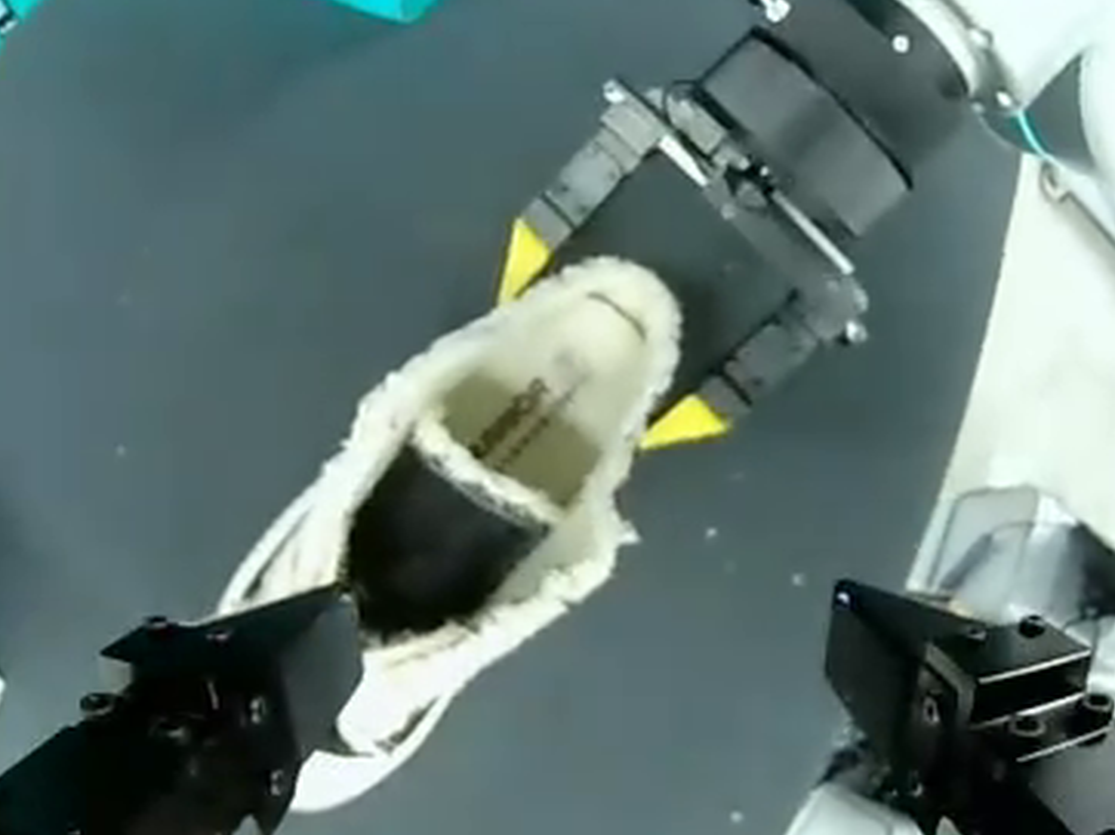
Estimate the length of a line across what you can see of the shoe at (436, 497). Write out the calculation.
Real span ≈ 8.4 cm
Edge pixels: (358, 411), (550, 624)
Span in pixels = √((550 - 358)² + (624 - 411)²) = 287 px
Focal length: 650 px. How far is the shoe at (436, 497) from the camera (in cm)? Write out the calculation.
Distance from the camera = focal length × real span / span in pixels = 650 × 8.4 / 287 = 19.0 cm
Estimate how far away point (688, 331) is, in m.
0.249
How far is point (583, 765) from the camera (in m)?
0.254
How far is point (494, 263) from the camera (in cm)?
29.8
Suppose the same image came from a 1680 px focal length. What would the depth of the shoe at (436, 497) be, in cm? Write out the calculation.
Distance from the camera = focal length × real span / span in pixels = 1680 × 8.4 / 287 = 49.2 cm
